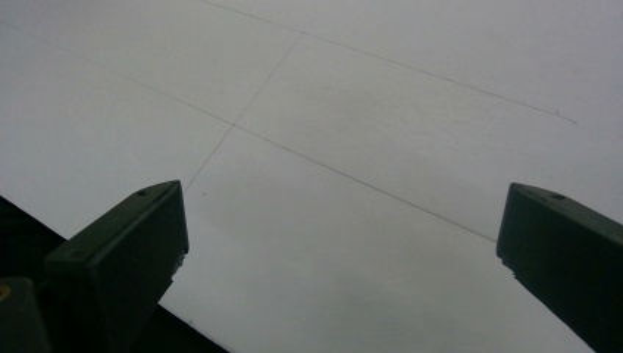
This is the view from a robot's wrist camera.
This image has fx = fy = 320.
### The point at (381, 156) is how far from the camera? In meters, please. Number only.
0.192

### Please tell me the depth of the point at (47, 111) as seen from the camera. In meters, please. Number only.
0.229

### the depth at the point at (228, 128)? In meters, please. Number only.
0.210

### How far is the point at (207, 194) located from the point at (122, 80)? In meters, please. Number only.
0.122

